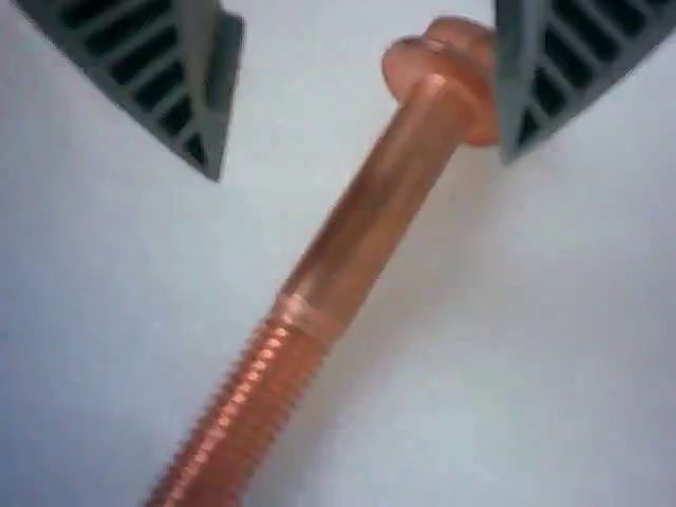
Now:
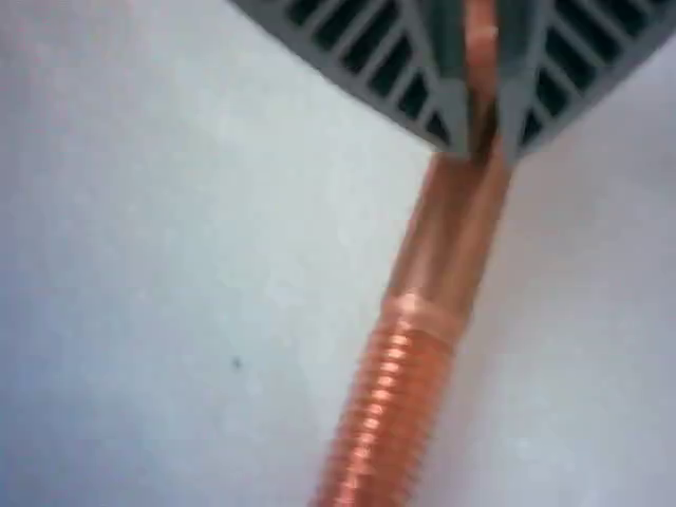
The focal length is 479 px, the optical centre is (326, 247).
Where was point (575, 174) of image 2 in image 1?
[555, 176]
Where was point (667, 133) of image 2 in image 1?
[633, 144]
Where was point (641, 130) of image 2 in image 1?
[611, 140]
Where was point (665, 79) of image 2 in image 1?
[632, 98]
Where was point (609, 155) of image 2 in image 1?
[584, 161]
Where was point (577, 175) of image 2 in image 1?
[556, 177]
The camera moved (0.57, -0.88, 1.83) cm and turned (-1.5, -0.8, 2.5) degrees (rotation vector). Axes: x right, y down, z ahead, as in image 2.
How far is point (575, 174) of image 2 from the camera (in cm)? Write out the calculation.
Match in image 1: (555, 176)
Lens distortion: small
Without the rotation = (555, 176) rotated by (1.5, 0.8, -2.5) degrees = (561, 152)
Disparity in y = 152 − 174 = -22 px
Pixels from centre = 152 − 247 = -95 px
Depth = (focal length × move down − pixels from centre × move ahead) / disparity = (479 × (-0.88) − (-95) × 1.83) / (-22) = (-421.52 − (-173.85)) / (-22) = -247.67 / (-22) = 11.3 cm
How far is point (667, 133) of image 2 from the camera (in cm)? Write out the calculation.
Match in image 1: (633, 144)
Lens distortion: small
Without the rotation = (633, 144) rotated by (1.5, 0.8, -2.5) degrees = (639, 116)
Disparity in x = 639 − 667 = -28 px
Pixels from centre = 639 − 326 = 313 px
Depth = (focal length × move right − pixels from centre × move ahead) / disparity = (479 × 0.57 − 313 × 1.83) / (-28) = (273.03 − 572.79) / (-28) = -299.76 / (-28) = 10.7 cm
